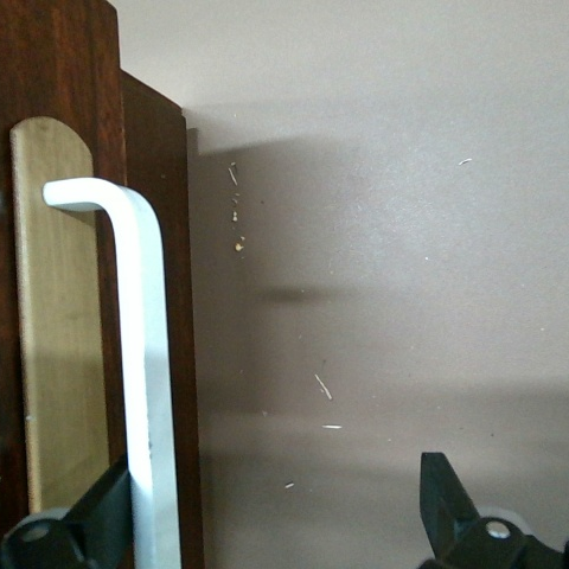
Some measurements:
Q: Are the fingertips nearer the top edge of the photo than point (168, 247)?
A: No.
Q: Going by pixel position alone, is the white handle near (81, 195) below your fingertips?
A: No.
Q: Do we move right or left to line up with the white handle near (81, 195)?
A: The white handle near (81, 195)? left.
